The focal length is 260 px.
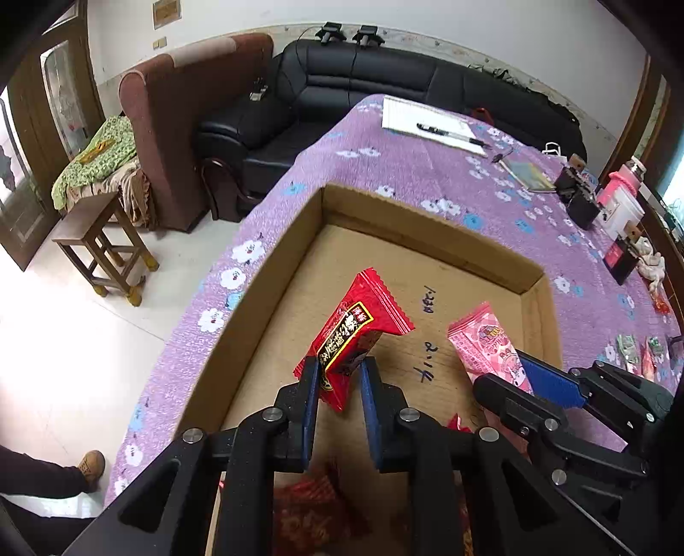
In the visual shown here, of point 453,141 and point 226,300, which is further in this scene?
point 453,141

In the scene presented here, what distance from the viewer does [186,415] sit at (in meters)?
0.096

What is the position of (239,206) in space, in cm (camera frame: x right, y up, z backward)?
(-47.6, 42.7, -115.6)

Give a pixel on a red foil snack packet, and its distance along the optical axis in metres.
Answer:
[354, 334], 0.104 metres

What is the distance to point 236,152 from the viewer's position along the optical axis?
92.7 cm

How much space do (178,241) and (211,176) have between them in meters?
0.385

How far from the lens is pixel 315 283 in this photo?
0.591ft

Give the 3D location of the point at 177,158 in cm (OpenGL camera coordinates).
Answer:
(-69.9, 59.3, -87.1)

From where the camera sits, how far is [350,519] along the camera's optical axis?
9.1 cm

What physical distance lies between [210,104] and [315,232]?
1196mm

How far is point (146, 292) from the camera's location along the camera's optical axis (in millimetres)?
1003

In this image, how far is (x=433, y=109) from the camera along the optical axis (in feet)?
1.403

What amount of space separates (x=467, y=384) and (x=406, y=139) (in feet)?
1.135

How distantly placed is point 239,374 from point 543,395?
0.172m

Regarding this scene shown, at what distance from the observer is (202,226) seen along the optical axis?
4.039ft

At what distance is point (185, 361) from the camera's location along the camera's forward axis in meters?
0.142

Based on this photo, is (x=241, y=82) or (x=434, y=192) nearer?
(x=434, y=192)

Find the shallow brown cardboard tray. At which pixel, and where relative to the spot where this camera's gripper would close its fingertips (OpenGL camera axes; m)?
(427,239), offset (0.070, 0.078, -0.062)

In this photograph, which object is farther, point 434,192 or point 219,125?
point 219,125
